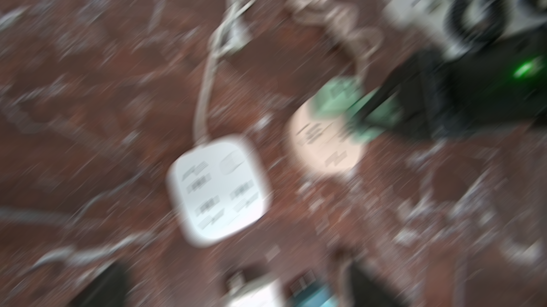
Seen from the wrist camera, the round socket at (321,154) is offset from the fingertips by 0.11 metres right.
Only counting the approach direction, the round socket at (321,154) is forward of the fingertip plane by 0.19 metres.
